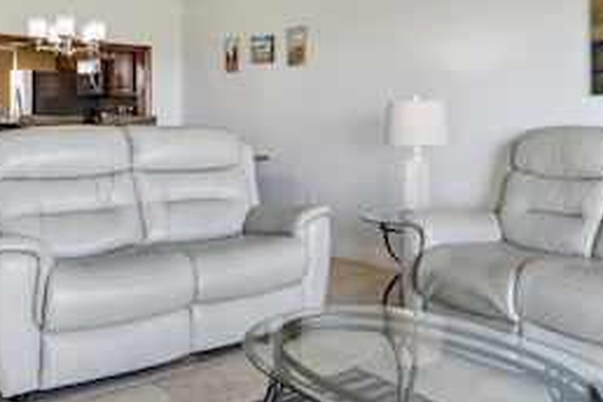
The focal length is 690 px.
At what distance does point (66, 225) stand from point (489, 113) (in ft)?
7.78

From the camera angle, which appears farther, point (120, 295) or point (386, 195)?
point (386, 195)

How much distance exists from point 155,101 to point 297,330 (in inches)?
221

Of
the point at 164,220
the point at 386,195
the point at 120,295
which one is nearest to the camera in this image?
the point at 120,295

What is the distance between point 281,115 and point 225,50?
46.7 inches

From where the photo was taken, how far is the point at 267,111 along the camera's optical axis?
20.4ft

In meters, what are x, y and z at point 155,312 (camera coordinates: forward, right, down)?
(3.09, -0.57, 0.44)

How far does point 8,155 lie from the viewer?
342 cm

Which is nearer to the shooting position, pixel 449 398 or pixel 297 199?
pixel 449 398

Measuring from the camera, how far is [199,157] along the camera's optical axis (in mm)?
3896

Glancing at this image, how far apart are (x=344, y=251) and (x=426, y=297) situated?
6.99ft

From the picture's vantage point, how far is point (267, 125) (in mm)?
6220

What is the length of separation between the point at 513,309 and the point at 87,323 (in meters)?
1.68

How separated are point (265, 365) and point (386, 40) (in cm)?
330

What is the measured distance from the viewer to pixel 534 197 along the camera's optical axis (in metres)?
3.35

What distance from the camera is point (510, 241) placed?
3349mm

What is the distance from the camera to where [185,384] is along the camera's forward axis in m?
3.04

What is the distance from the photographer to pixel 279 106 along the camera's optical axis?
6.04 metres

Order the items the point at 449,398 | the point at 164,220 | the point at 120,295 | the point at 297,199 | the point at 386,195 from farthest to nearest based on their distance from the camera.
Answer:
the point at 297,199 → the point at 386,195 → the point at 164,220 → the point at 120,295 → the point at 449,398

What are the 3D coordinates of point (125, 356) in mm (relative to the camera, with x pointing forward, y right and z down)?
(3069, -679, 611)

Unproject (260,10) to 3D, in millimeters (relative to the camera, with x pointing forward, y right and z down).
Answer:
(6187, -341, -1723)

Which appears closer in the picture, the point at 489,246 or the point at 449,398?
the point at 449,398

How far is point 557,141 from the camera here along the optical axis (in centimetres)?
335
